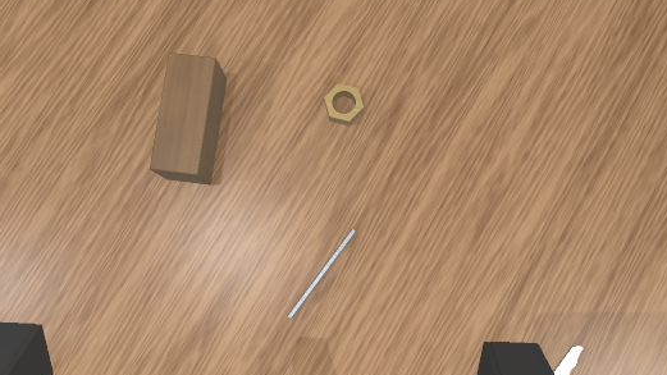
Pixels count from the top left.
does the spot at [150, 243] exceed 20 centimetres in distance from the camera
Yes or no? yes
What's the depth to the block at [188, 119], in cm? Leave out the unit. 29.4
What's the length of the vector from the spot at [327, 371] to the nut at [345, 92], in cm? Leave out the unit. 15.1
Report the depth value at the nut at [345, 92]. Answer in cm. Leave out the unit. 32.3
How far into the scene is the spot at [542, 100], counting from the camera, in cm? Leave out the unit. 33.0
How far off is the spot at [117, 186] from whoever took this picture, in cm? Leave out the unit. 32.2
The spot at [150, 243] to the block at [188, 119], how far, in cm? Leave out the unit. 7.4
